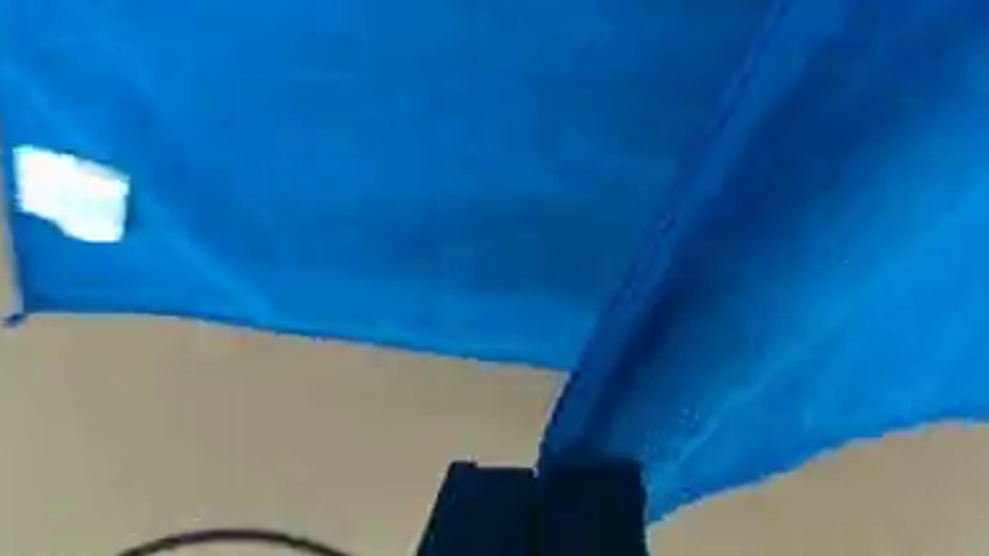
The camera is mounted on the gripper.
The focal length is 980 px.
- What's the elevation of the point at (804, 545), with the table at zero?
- 0.0 inches
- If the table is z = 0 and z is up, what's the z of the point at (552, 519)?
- 6.6 inches
